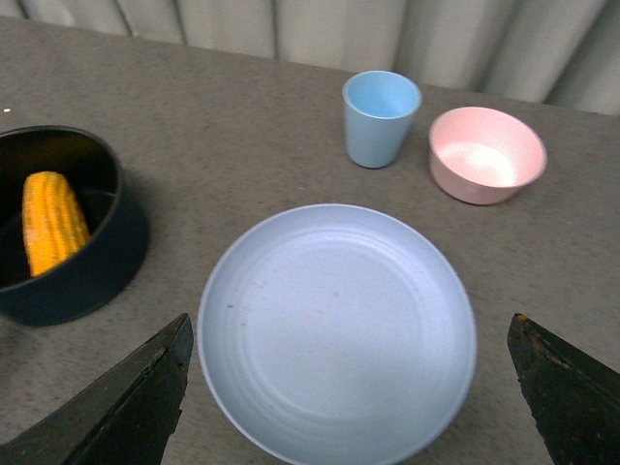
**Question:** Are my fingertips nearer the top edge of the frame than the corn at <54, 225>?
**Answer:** No.

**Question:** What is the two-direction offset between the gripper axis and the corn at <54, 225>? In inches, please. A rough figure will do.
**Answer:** Left: 9 in and down: 4 in.

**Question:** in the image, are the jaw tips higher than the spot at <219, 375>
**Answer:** Yes.

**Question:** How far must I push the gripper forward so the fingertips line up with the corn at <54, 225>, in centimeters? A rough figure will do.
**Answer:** 23 cm.

